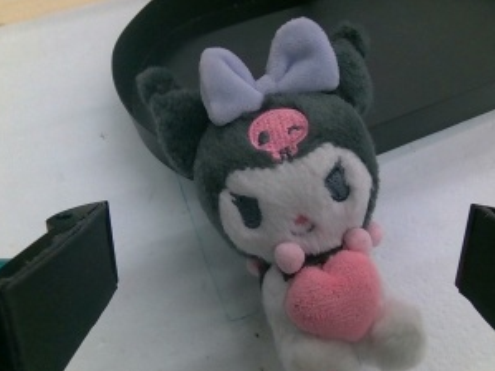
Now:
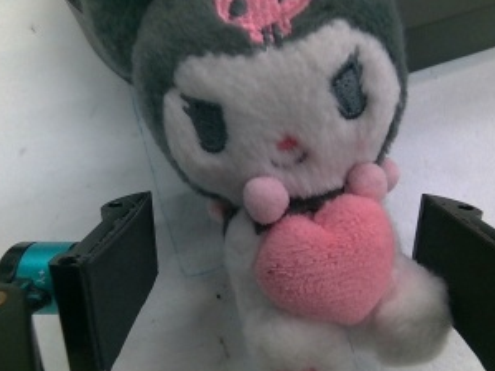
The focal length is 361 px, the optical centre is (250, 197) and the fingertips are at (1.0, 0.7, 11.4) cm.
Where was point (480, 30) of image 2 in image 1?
[443, 115]
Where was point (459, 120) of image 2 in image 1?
[436, 183]
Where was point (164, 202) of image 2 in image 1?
[210, 263]
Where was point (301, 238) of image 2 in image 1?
[315, 281]
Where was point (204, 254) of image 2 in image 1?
[244, 302]
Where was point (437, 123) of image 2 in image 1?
[420, 186]
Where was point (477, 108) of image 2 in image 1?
[450, 172]
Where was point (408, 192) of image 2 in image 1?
[399, 244]
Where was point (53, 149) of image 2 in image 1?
[123, 228]
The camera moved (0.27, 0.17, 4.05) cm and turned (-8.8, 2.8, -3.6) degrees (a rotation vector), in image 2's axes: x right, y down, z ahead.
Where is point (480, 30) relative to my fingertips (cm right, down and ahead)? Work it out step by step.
In image 1: (443, 115)
Lens distortion: small
With the camera's turn undone = (443, 115) rotated by (8.8, -2.8, 3.6) degrees = (435, 69)
Disparity in x = 435 - 480 = -45 px
Pixels from centre = 435 - 250 = 185 px
Depth = (focal length × move right - pixels from centre × move ahead) / disparity = (361 × 0.27 - 185 × 4.05) / (-45) = (97.47 - 749.25) / (-45) = -651.78 / (-45) = 14.5 cm
Right of the camera ≈ 9.4 cm
Down from the camera ≈ -6.8 cm
Offset = (right, down, depth) - fingertips = (9.4, -6.8, 14.5) - (1.0, 0.7, 11.4) = (8.4, -7.5, 3.1) cm
If I closed now, would that point be between the fingertips? no
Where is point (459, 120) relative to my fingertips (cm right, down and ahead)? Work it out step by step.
In image 1: (436, 183)
Lens distortion: small
With the camera's turn undone = (436, 183) rotated by (8.8, -2.8, 3.6) degrees = (419, 139)
Disparity in x = 419 - 459 = -40 px
Pixels from centre = 419 - 250 = 169 px
Depth = (focal length × move right - pixels from centre × move ahead) / disparity = (361 × 0.27 - 169 × 4.05) / (-40) = (97.47 - 684.45) / (-40) = -586.98 / (-40) = 14.7 cm
Right of the camera = (x - centre x) × depth / focal length = (459 - 250) × 14.7 / 361 = 8.5 cm
Down from the camera = (y - centre y) × depth / focal length = (120 - 197) × 14.7 / 361 = -3.1 cm
Offset = (right, down, depth) - fingertips = (8.5, -3.1, 14.7) - (1.0, 0.7, 11.4) = (7.5, -3.8, 3.3) cm
If I closed now, would that point be between the fingertips? no
